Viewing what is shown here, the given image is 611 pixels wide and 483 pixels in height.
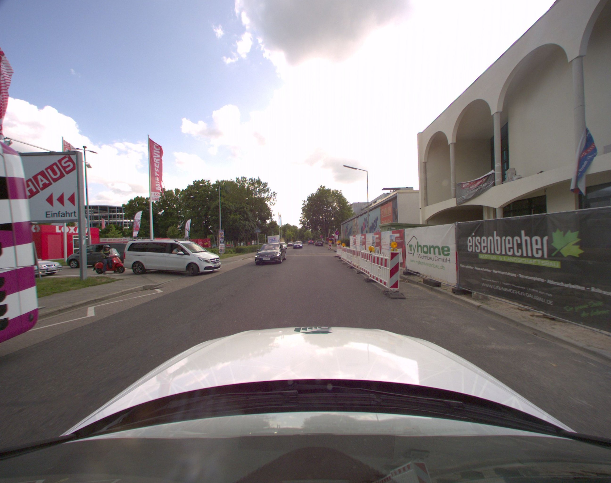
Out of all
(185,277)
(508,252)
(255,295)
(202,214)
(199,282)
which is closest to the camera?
(508,252)

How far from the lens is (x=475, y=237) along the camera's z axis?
572 centimetres

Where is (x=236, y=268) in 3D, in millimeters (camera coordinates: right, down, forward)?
(-4725, 1793, 14817)

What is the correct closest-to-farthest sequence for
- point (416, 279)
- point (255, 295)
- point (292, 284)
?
1. point (255, 295)
2. point (292, 284)
3. point (416, 279)

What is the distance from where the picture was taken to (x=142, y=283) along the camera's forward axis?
9886 millimetres

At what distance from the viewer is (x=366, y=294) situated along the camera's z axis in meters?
6.69

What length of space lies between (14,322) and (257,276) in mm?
7518

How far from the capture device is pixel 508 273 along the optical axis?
484cm

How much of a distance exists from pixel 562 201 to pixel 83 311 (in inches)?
792

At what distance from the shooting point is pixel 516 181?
41.1 ft

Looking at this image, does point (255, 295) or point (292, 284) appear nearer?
point (255, 295)

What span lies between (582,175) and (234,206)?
52.1 meters

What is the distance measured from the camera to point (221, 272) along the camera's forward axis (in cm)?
1270

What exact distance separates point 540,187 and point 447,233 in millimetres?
8836

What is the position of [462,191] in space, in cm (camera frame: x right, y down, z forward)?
(1132, -359, 1699)

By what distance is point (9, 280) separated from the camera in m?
3.26

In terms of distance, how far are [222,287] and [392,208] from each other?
2770 centimetres

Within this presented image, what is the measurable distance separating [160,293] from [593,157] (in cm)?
1716

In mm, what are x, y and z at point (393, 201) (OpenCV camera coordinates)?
(11180, -5190, 30683)

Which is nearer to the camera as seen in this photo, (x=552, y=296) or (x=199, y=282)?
(x=552, y=296)

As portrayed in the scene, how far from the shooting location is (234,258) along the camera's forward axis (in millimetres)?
23988

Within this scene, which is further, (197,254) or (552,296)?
(197,254)

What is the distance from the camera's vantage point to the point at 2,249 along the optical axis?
10.4ft
